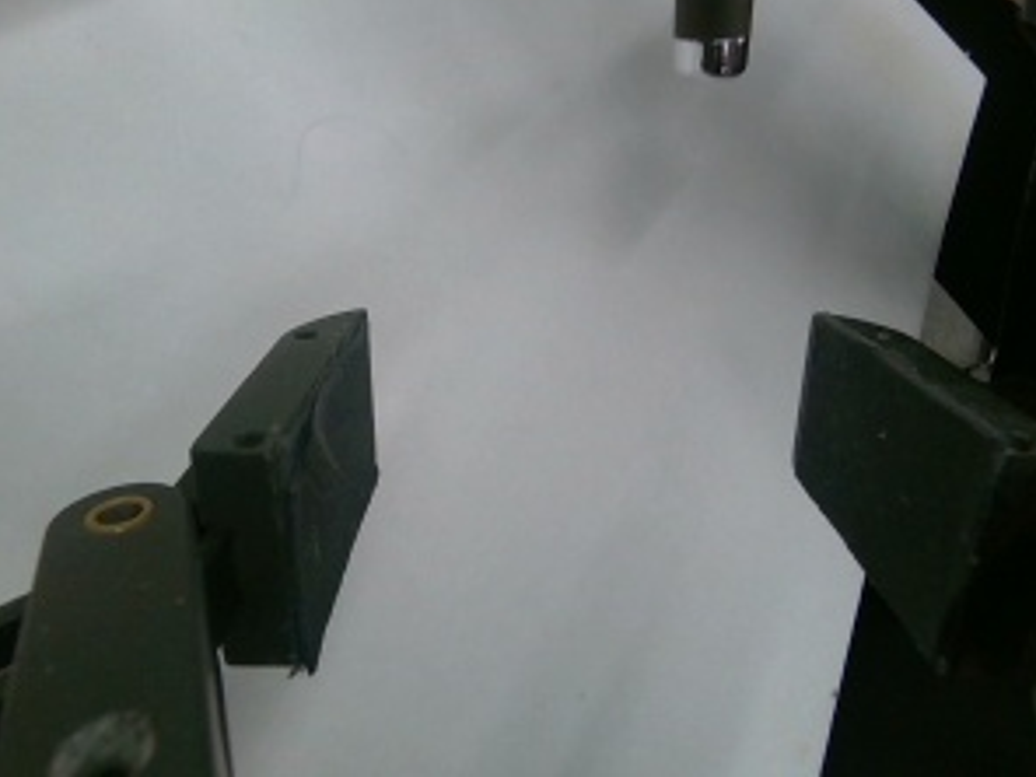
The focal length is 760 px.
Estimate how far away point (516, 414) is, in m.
0.19
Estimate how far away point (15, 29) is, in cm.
16.5
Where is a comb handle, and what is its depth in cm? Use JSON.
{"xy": [715, 1], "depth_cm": 17.8}
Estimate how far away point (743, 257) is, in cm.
26.2
